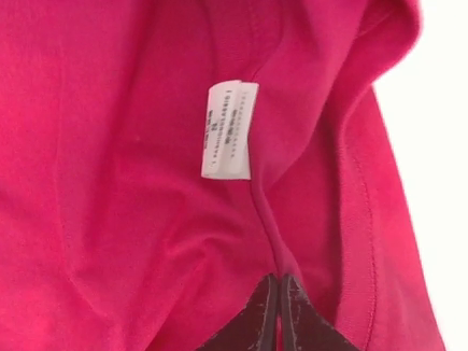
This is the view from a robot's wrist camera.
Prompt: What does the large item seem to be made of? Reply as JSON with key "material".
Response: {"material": "fabric"}

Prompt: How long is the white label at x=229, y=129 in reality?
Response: Approx. 0.037 m.

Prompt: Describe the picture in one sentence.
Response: A dark gripper at the bottom edge reaches over a bright pink-red piece of fabric with a white printed tag, on a white surface.

